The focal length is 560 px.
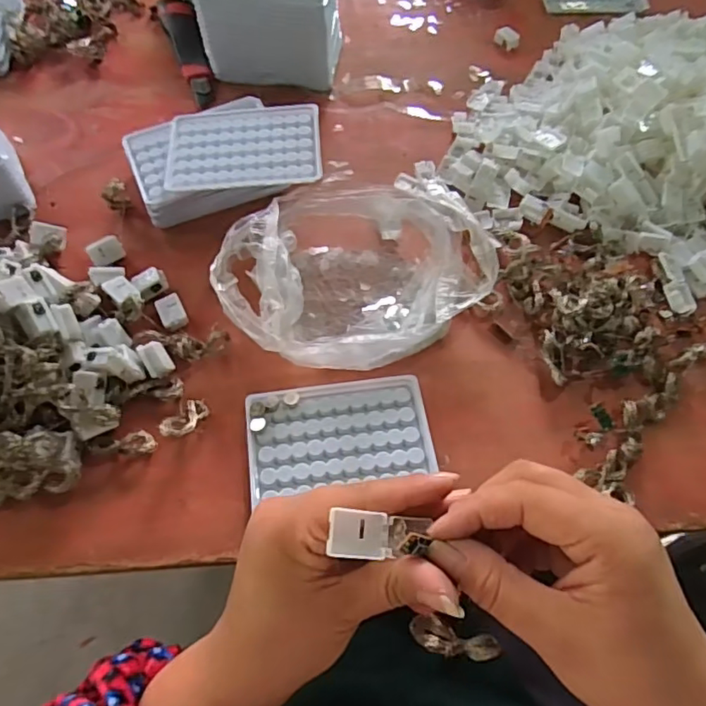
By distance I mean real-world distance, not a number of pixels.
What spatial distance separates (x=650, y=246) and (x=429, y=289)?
0.218 meters

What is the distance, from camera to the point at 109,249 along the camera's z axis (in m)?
0.476

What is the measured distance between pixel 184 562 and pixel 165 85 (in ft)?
1.628

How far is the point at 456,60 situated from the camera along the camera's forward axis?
634 millimetres

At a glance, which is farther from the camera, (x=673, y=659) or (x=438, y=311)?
(x=438, y=311)

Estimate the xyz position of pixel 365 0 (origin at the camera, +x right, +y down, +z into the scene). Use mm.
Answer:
(15, -434, 684)

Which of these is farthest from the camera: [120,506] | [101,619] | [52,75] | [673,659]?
[101,619]

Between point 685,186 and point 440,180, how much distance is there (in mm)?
221

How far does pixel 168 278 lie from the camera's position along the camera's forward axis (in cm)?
47.2

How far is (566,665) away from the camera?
0.709 feet

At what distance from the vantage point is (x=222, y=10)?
52.7 cm

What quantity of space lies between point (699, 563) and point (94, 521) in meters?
0.747

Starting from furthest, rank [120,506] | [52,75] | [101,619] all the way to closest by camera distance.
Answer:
1. [101,619]
2. [52,75]
3. [120,506]

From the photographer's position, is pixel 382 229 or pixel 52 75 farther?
pixel 52 75

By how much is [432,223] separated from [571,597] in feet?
1.034

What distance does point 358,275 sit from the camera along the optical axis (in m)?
0.484

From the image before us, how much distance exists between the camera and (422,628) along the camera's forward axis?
0.899 ft

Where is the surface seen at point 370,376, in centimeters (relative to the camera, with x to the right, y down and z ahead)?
(1.4, 1.9, 44.1)

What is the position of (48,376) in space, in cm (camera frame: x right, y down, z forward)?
(-20.9, 1.6, 38.1)

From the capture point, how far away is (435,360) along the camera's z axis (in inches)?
17.63

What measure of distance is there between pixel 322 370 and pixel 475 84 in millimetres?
392

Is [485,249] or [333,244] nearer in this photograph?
[485,249]

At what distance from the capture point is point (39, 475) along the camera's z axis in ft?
1.219
